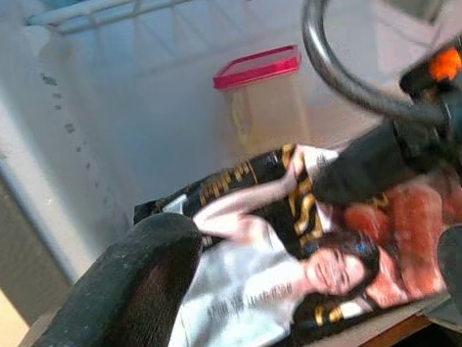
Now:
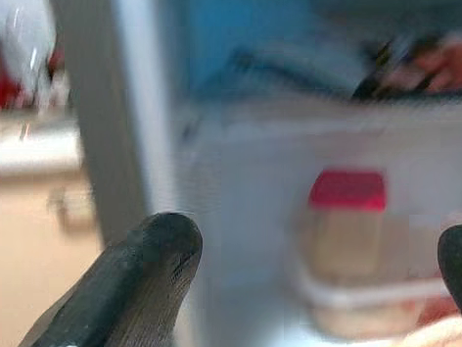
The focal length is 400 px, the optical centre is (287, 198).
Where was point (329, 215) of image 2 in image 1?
[237, 86]
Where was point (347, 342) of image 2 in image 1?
hidden
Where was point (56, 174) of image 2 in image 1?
out of view
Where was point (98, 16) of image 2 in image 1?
out of view
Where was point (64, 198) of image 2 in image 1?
out of view
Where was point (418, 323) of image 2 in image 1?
hidden
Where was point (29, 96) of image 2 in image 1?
out of view
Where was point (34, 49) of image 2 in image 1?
out of view
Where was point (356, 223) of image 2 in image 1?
[271, 87]
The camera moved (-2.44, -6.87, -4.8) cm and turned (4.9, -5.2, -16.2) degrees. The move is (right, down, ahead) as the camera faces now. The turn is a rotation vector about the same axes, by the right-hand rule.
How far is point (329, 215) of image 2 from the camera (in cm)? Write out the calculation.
In image 1: (237, 86)
Lens distortion: small
Corrected for the turn = (237, 86) rotated by (-4.9, 5.2, 16.2) degrees = (301, 118)
Shift in y = 118 - 215 = -97 px
Pixels from centre = 118 - 198 = -80 px
Depth = (focal length * move down - pixels from centre * move ahead) / shift = (400 * (-6.87) - (-80) * (-4.8)) / (-97) = (-2748 - 384) / (-97) = -3132 / (-97) = 32.3 cm
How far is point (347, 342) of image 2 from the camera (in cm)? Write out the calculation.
In image 1: hidden, so can't triangulate
Depth ~ 34.7 cm
